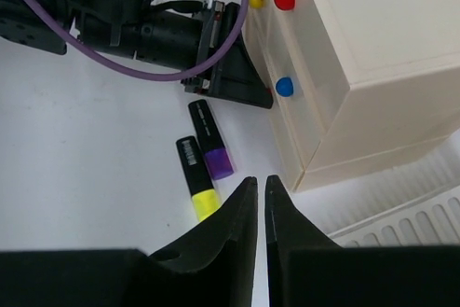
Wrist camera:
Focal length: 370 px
If the drawer box at column 417, row 21 were slid straight up to the top edge of the photo, would it still be in the right half?
yes
On which side should I place a label so it sits over the drawer box at column 417, row 21, left or right?
right
